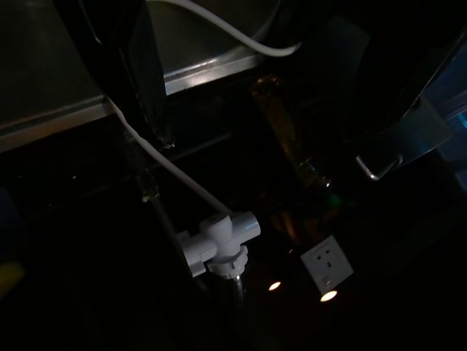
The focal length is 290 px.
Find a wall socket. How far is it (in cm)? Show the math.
Pixel: (328, 266)
Edges: (316, 245), (338, 284)
Size in the image = √((338 − 316)² + (284 − 245)²) = 45 px
True size ≈ 7.8 cm
Distance = focal length × true size / size in the image = 290 × 7.8 / 45 = 50.3 cm
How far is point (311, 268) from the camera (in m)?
0.523
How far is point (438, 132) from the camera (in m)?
0.404
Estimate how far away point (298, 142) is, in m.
0.537
